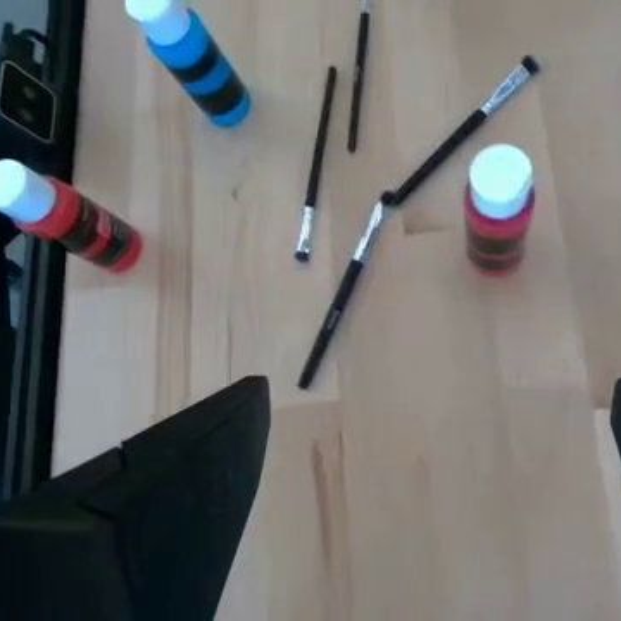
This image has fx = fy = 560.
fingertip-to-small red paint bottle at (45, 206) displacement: left by 7.8 in, then up by 0.1 in, then forward by 7.9 in
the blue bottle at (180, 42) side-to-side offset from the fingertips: left by 5.2 in
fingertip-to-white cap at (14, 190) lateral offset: left by 8.0 in
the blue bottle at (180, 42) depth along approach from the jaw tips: 9.8 in
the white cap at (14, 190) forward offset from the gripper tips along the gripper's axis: 7.4 in
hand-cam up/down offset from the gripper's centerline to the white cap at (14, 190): up by 0.5 in
